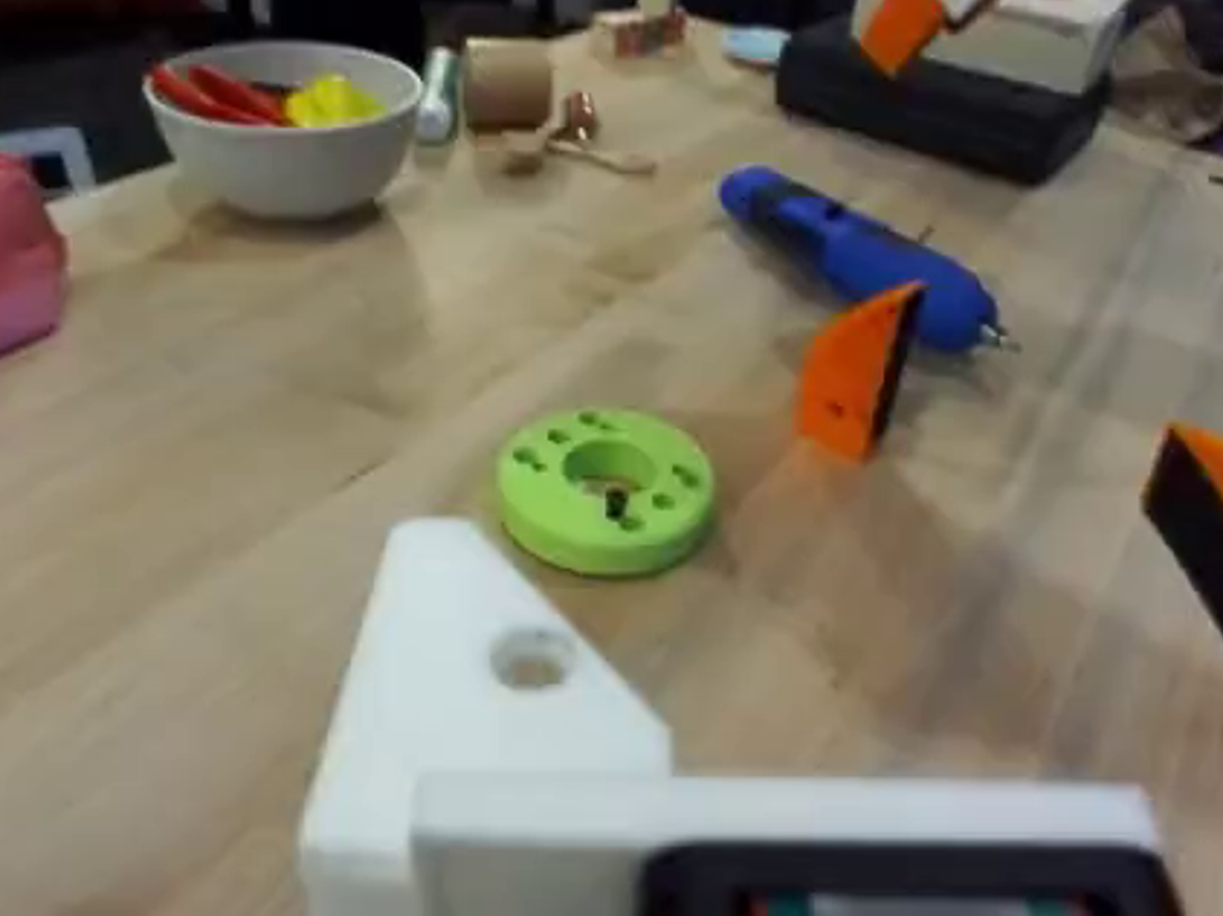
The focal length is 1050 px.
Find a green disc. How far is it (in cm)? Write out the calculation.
Location: (601, 471)
Endpoints: (499, 492), (711, 492)
Size in the image = 711 − 499 = 212 px
True size ≈ 8.3 cm
Depth = focal length × true size / size in the image = 1050 × 8.3 / 212 = 41.1 cm
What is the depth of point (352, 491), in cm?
43.1
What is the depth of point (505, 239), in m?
0.630
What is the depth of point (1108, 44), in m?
0.829
